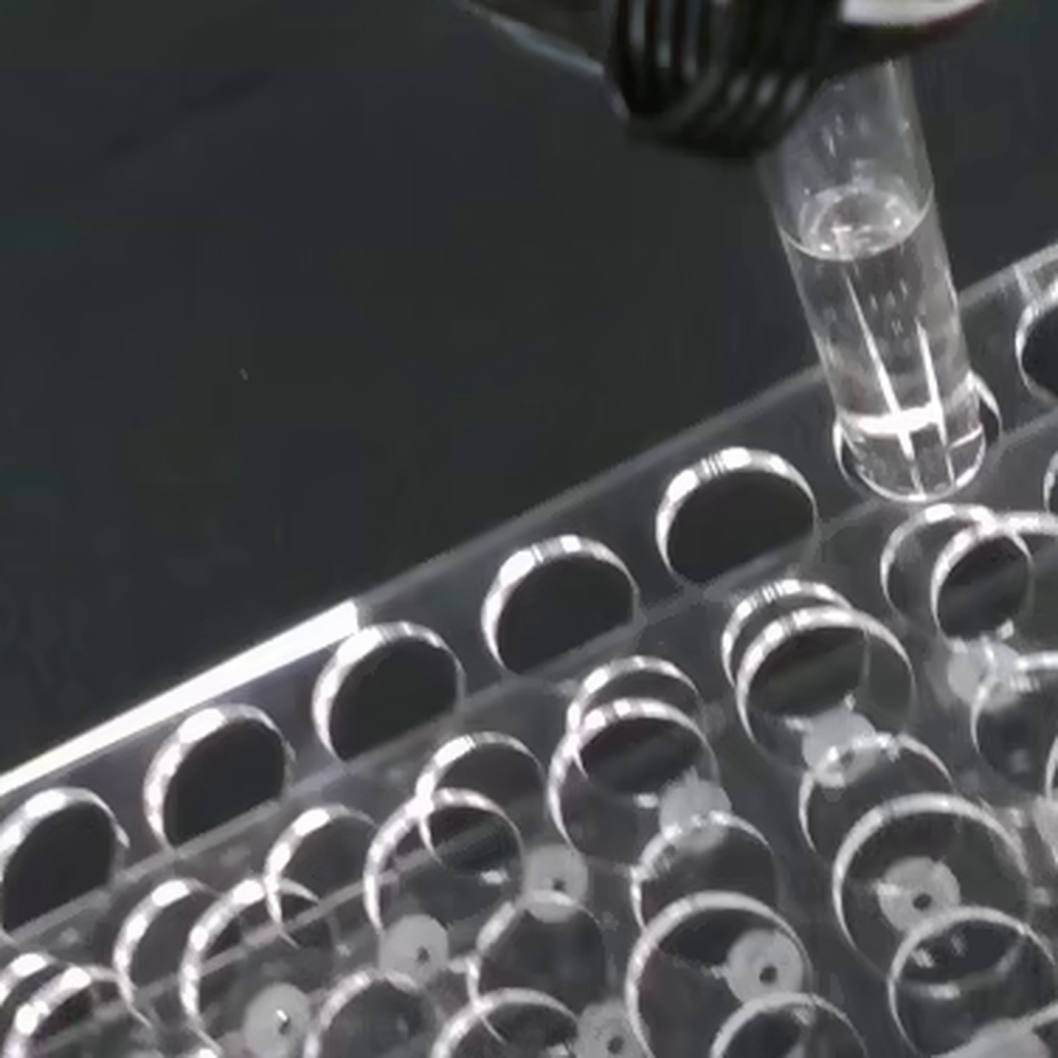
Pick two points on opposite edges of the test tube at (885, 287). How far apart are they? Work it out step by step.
Actual size: about 1.6 cm
Opposite edges: (802, 305), (948, 274)
Apparent size = sqrt((948 - 802)^2 + (305 - 274)^2) = 149 px
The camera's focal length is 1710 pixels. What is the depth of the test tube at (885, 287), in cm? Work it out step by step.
Distance from the camera = focal length * actual size / apparent size = 1710 * 1.6 / 149 = 18.4 cm
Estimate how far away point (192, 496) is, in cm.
33.9
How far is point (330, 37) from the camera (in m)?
0.406
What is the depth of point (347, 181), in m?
0.375
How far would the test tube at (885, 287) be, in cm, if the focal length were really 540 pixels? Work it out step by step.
Distance from the camera = focal length * actual size / apparent size = 540 * 1.6 / 149 = 5.8 cm
